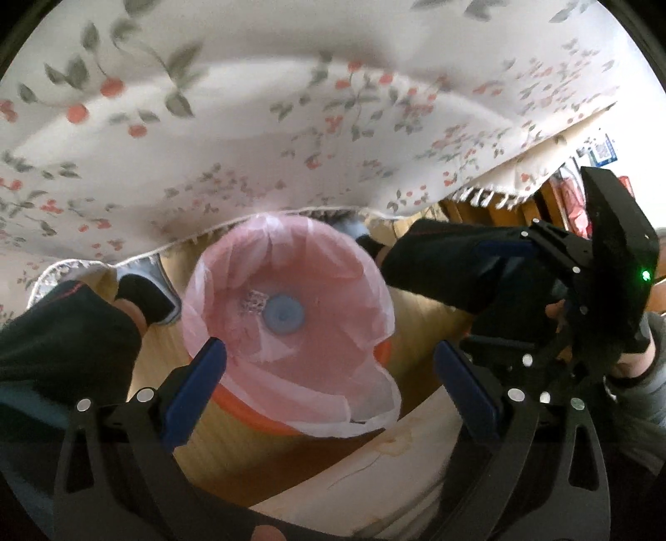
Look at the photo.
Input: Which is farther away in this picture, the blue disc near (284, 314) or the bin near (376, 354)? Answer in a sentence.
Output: From the camera's viewpoint, the farther of the blue disc near (284, 314) and the bin near (376, 354) is the blue disc.
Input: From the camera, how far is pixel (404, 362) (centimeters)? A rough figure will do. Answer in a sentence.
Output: Along the camera's viewing axis, pixel (404, 362) is 74 cm out.
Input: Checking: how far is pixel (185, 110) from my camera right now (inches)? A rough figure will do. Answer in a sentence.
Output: The estimated depth of pixel (185, 110) from the camera is 4 in.
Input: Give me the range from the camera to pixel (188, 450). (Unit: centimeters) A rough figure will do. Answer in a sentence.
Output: The range from the camera to pixel (188, 450) is 45 cm.
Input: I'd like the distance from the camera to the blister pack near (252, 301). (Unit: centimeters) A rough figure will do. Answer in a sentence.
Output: The blister pack near (252, 301) sits 47 cm from the camera.
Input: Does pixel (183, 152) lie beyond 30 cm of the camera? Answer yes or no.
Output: no
